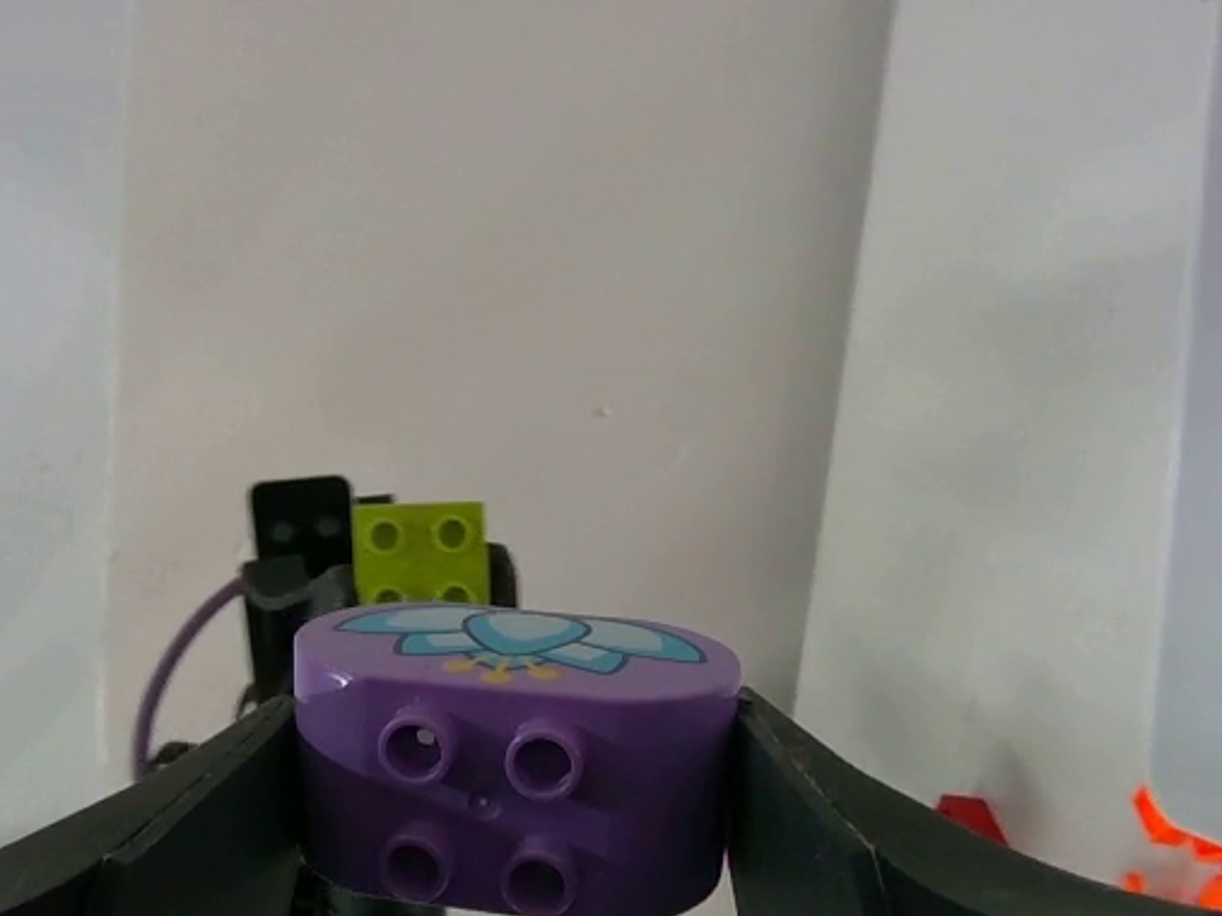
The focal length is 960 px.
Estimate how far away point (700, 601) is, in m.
0.772
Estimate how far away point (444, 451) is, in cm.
75.2
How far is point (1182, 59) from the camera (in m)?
0.310
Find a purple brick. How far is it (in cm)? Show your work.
Pixel: (509, 760)
Edges: (305, 743), (720, 783)
Size in pixels = sqrt((720 - 305)^2 + (783 - 743)^2) = 417 px
True size ≈ 5.3 cm
Distance = focal length * true size / size in pixels = 960 * 5.3 / 417 = 12.2 cm
